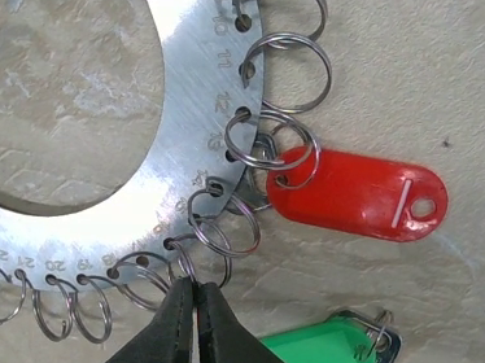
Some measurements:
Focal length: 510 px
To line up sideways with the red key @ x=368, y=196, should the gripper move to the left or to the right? right
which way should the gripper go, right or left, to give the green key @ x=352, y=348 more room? left
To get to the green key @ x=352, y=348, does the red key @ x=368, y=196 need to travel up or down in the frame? down
